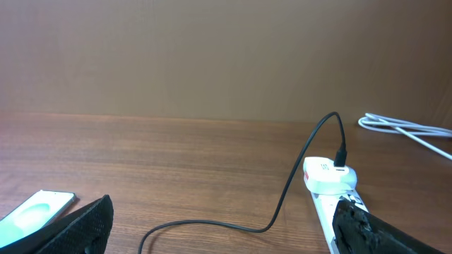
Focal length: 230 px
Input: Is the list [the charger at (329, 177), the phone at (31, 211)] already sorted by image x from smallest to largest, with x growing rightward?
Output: no
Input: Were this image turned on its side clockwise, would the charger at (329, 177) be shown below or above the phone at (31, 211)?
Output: below
